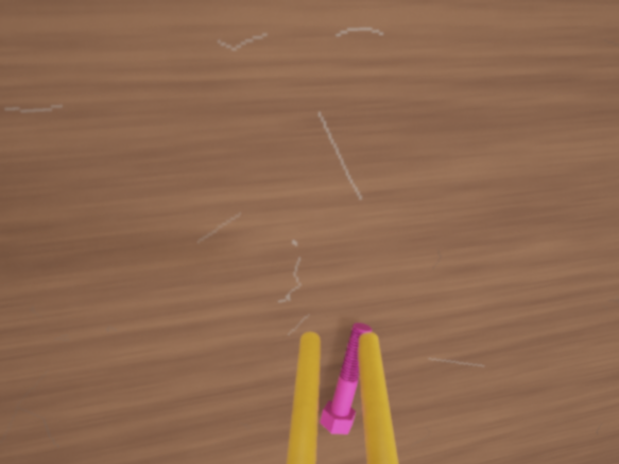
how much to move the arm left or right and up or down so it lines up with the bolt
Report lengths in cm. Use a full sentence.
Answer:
Depth aside, aligning with the bolt needs a move of 0.3 centimeters to the right and 5.0 centimeters down.
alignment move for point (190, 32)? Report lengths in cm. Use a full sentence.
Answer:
Aiming the tool tip at point (190, 32) without moving forward requires 4.5 centimeters to the left and 7.7 centimeters up.
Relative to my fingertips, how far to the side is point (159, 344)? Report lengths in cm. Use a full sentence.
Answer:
With respect to the gripper tips, the lateral displacement of point (159, 344) is 6.6 centimeters to the left.
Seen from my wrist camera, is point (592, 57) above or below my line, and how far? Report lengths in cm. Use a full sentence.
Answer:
On the wrist cam picture, point (592, 57) is away from where the fingers aim, vertically, by 7.0 centimeters up.
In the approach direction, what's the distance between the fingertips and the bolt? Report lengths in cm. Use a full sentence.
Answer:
The bolt lies ahead of the gripper tips, along the gripper axis, by 4.2 centimeters.
